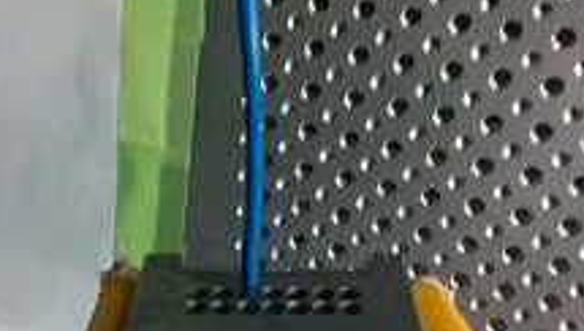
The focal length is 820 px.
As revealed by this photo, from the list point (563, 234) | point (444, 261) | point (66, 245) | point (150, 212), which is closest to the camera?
point (563, 234)

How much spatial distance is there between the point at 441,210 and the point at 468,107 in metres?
0.05

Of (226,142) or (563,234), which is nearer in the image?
(563,234)

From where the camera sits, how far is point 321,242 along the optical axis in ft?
1.32

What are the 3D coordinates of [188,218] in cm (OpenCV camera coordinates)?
(-5.4, 2.8, 42.3)

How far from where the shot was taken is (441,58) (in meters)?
0.35

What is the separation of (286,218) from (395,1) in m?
0.12

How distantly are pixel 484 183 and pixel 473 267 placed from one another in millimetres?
44

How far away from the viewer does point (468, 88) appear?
349 mm

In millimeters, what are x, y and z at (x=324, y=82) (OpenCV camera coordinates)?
(15, -37, 368)

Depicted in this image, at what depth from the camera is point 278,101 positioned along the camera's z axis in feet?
1.24

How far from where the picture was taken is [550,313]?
38.1 cm

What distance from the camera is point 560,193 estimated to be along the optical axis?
13.99 inches

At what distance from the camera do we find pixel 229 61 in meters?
0.38

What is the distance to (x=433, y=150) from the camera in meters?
0.37

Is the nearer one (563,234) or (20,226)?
(563,234)

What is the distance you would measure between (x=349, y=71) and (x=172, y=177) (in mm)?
112

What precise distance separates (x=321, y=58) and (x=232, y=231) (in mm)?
108

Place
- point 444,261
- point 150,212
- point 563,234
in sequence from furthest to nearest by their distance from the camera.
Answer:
point 150,212, point 444,261, point 563,234

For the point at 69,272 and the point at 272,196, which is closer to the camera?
the point at 272,196

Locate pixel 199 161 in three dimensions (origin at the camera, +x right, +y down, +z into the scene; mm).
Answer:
(-46, -2, 407)

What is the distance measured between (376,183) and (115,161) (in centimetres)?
13.9

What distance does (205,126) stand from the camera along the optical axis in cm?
39.7
